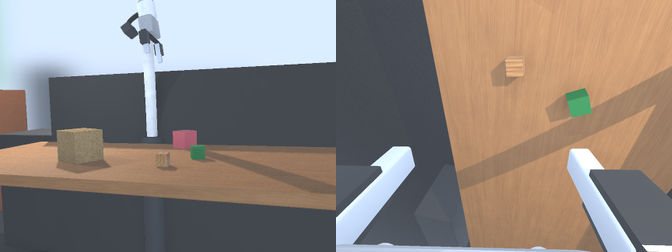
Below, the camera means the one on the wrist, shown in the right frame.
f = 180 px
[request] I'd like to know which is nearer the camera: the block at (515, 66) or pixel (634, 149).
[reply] the block at (515, 66)
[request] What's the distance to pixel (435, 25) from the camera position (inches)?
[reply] 13.7 inches
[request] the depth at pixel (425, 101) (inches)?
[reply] 56.2 inches
